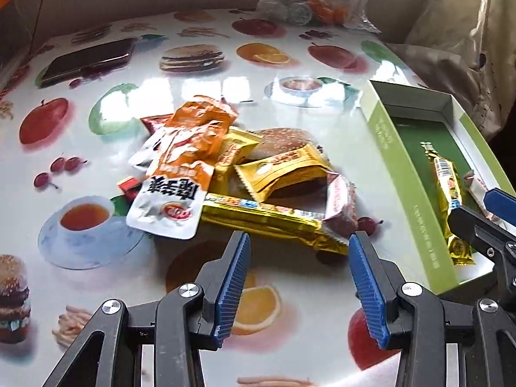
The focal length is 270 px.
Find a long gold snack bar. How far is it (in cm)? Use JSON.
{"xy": [234, 212], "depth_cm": 18.2}
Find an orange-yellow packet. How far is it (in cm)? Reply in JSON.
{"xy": [166, 207], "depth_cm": 17.2}
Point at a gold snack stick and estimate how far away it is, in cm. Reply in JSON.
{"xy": [300, 165], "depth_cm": 21.9}
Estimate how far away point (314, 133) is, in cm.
28.1
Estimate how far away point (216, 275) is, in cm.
8.6
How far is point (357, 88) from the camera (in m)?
0.354
